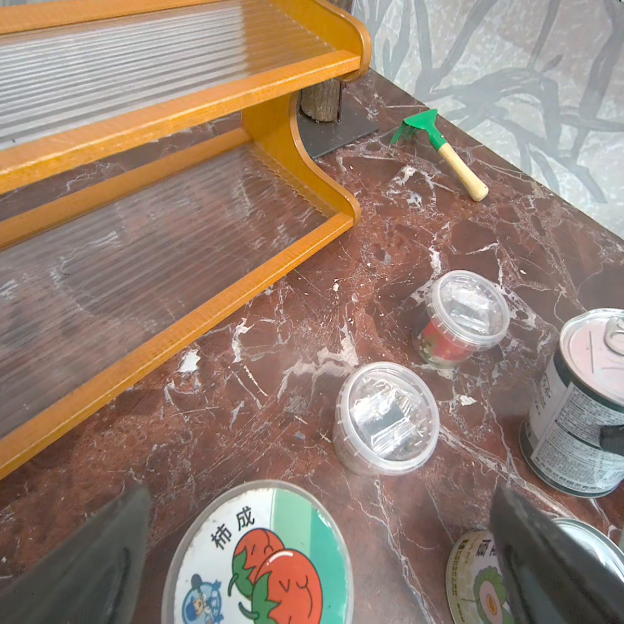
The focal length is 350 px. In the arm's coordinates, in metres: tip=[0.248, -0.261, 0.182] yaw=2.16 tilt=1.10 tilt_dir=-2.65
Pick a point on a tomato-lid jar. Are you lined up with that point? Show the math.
Tomato-lid jar: pixel (262, 557)
Spot straight below the gripper: (282, 539)
Gap right in the picture ≈ -0.008 m
Gap up in the picture ≈ -0.007 m
Picture right, in the arm's axes = (cos(yaw), sin(yaw)) = (cos(2.16), sin(2.16)) = (-0.556, 0.831)
Picture up, in the arm's axes = (-sin(yaw), cos(yaw)) = (-0.831, -0.556)
Move = gap right · picture right + gap up · picture up = -0.008 · (-0.556, 0.831) + (-0.007) · (-0.831, -0.556) = (0.010, -0.003) m
Goal = tip + move = (0.248, -0.261) + (0.010, -0.003) = (0.258, -0.264) m
Length of the move = √(0.010² + (-0.003)²) = 0.010 m
Lined up (within 0.02 m)? 0.010 < 0.02, so yes
